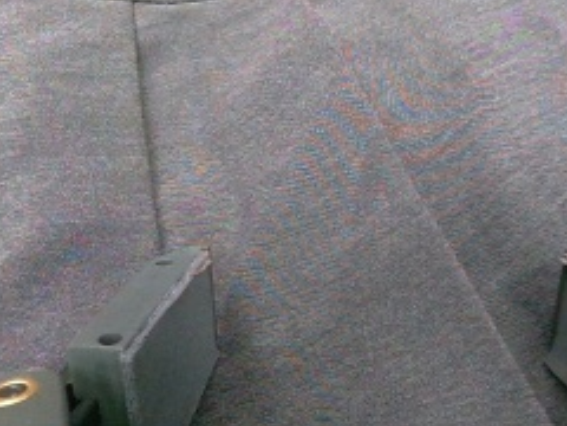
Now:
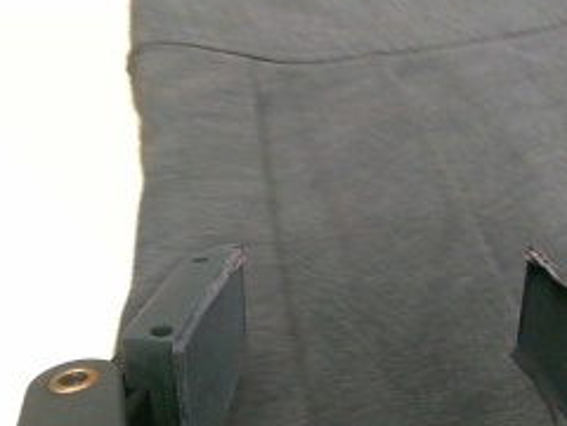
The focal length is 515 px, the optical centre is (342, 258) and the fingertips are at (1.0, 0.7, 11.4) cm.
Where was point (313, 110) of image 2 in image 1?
[209, 54]
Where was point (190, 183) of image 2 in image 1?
[37, 161]
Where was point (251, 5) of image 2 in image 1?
out of view
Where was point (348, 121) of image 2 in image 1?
[253, 62]
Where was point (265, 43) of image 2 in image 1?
out of view
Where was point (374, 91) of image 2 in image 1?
[284, 21]
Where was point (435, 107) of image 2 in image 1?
[361, 30]
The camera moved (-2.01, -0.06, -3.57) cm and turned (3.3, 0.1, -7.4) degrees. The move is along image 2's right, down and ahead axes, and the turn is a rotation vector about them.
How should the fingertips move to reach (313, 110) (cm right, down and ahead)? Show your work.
Same point in image 1: (209, 54)
Lens distortion: small
Without the rotation = (209, 54) rotated by (-3.3, -0.1, 7.4) degrees = (236, 72)
Parallax in x = 236 - 313 = -77 px
Pixels from centre = 236 - 342 = -106 px
Depth = (focal length · move right - pixels from centre · move ahead) / parallax = (515 · (-2.01) - (-106) · (-3.57)) / (-77) = (-1035.15 - 378.42) / (-77) = -1413.57 / (-77) = 18.4 cm
Right of the camera = (x - centre x) · depth / focal length = (313 - 342) · 18.4 / 515 = -1.0 cm
Down from the camera = (y - centre y) · depth / focal length = (110 - 258) · 18.4 / 515 = -5.3 cm
Offset = (right, down, depth) - fingertips = (-1.0, -5.3, 18.4) - (1.0, 0.7, 11.4) = (-2.0, -6.0, 7.0) cm
Would the fingertips close on that exact spot? no
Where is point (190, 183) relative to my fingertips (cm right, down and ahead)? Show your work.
Same point in image 1: (37, 161)
Lens distortion: small
Without the rotation = (37, 161) rotated by (-3.3, -0.1, 7.4) degrees = (52, 153)
Parallax in x = 52 - 190 = -138 px
Pixels from centre = 52 - 342 = -290 px
Depth = (focal length · move right - pixels from centre · move ahead) / parallax = (515 · (-2.01) - (-290) · (-3.57)) / (-138) = (-1035.15 - 1035.3) / (-138) = -2070.45 / (-138) = 15.0 cm
Right of the camera = (x - centre x) · depth / focal length = (190 - 342) · 15.0 / 515 = -4.4 cm
Down from the camera = (y - centre y) · depth / focal length = (183 - 258) · 15.0 / 515 = -2.2 cm
Offset = (right, down, depth) - fingertips = (-4.4, -2.2, 15.0) - (1.0, 0.7, 11.4) = (-5.4, -2.9, 3.6) cm
Would the fingertips close on that exact spot? no
